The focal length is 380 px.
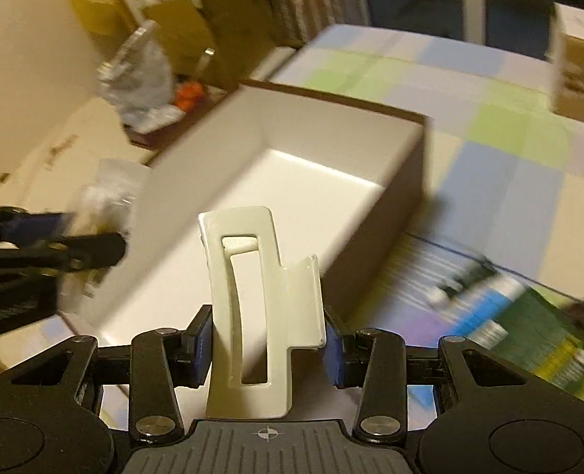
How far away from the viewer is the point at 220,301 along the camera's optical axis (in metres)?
0.123

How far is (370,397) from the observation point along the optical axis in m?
0.066

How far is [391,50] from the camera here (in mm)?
559

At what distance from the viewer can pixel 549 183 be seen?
348 millimetres

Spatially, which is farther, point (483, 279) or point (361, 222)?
point (483, 279)

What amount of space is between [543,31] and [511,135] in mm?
1590

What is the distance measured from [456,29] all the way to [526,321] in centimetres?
165.2

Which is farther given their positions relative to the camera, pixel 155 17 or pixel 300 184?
pixel 155 17

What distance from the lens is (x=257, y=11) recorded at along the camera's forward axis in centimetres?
112.9

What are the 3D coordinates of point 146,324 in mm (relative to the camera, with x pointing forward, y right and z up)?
(359, -150, -94)

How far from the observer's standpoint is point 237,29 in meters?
1.059

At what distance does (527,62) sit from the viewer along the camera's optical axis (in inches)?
18.57

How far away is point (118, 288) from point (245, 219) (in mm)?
294

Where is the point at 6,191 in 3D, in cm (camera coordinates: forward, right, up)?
(109.6, -107.6, 15.8)

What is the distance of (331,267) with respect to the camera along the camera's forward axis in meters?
0.244

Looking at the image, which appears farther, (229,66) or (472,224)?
(229,66)

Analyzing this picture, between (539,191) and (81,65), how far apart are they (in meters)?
1.553

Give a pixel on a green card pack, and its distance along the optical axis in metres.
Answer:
[540,340], 0.240 metres
